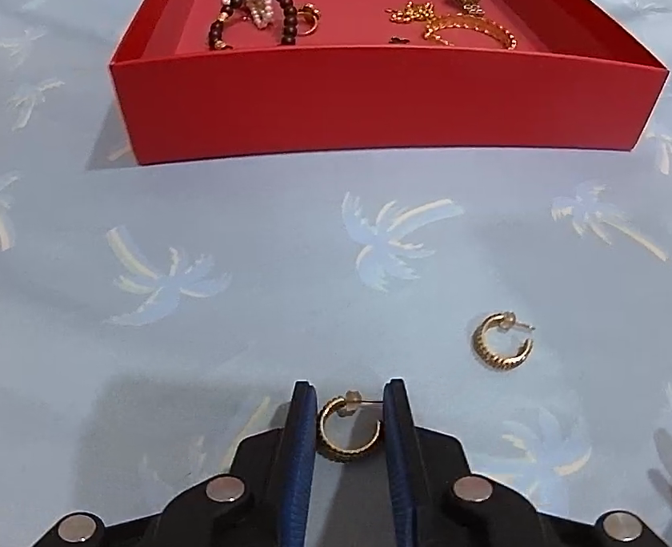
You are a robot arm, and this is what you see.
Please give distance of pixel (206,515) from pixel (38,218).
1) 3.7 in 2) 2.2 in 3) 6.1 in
3
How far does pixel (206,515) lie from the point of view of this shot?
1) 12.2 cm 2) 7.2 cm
2
